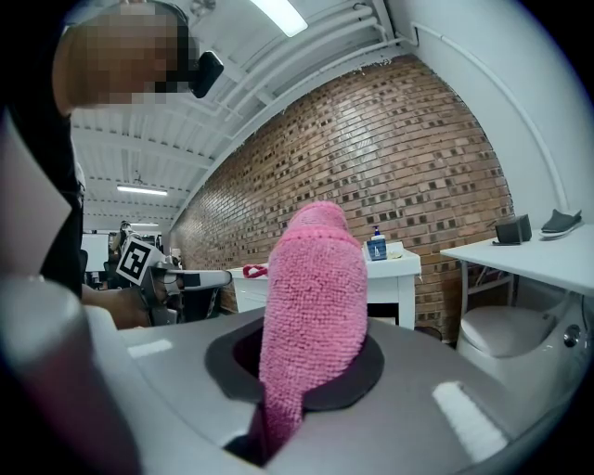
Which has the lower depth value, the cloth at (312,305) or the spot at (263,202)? The cloth at (312,305).
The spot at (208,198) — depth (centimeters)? 238.5 centimeters.
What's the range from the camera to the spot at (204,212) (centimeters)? 247.2 centimeters.
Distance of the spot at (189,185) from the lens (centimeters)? 333.5 centimeters.
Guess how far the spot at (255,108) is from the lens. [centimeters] 152.0 centimeters.
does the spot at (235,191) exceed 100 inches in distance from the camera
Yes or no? No.
